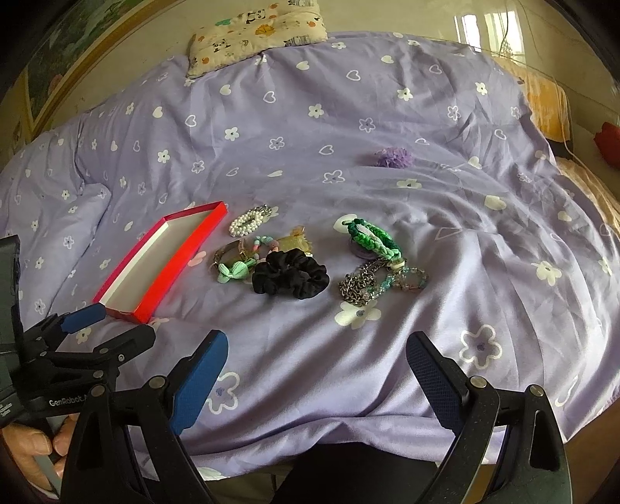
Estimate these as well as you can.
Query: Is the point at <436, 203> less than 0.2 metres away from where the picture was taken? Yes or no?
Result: No.
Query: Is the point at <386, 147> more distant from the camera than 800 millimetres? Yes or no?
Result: No.
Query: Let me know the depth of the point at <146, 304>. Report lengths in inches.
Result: About 10.6 inches.
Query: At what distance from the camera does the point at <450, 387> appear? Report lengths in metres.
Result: About 0.067 metres.
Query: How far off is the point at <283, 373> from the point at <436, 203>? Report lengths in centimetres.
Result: About 30.6 centimetres.
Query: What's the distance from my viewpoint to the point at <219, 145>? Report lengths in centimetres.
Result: About 58.6 centimetres.
